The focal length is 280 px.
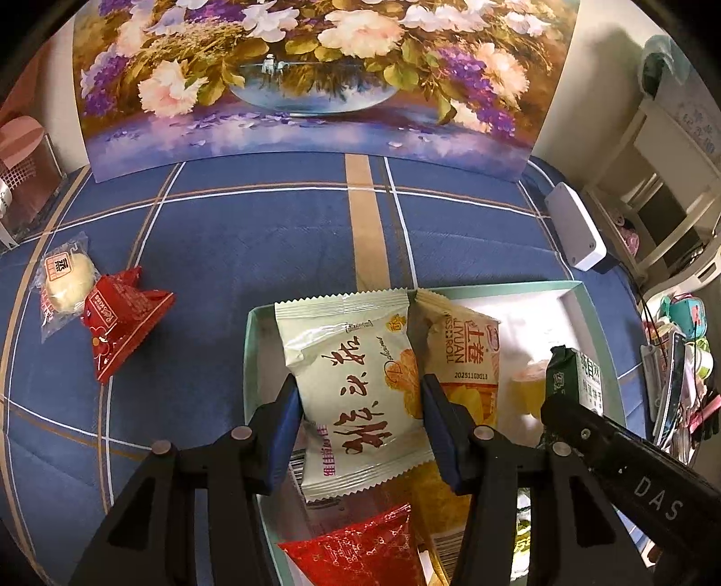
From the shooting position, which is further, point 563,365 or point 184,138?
point 184,138

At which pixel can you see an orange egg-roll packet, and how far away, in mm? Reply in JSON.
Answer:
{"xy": [464, 355], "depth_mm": 142}

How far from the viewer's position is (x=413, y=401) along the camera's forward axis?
0.360 feet

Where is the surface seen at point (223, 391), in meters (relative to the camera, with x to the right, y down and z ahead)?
(-0.086, 0.052, 0.155)

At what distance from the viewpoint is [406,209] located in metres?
0.247

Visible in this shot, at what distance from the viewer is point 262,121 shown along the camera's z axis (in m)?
0.230

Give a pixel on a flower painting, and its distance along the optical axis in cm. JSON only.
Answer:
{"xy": [310, 76], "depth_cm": 19.8}

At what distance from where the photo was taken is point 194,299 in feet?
0.585

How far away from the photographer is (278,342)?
0.559 feet

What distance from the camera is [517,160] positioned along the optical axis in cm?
28.5

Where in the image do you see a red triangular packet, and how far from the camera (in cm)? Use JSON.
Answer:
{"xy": [121, 320], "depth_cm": 12.2}

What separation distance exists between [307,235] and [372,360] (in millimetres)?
138

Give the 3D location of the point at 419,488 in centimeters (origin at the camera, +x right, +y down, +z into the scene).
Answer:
(2.8, 8.4, 10.9)

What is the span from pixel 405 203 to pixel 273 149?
15.9 centimetres

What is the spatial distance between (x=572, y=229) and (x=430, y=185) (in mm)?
190

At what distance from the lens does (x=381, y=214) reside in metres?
0.239

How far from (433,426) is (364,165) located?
265mm

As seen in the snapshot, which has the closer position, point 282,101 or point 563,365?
point 563,365

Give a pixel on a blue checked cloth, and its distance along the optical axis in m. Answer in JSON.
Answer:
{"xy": [225, 252], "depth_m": 0.199}

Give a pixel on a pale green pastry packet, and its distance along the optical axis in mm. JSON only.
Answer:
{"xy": [355, 382], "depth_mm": 111}

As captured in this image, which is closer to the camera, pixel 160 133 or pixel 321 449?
pixel 321 449

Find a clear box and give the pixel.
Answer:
(26,180)

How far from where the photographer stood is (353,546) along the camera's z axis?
0.087 m
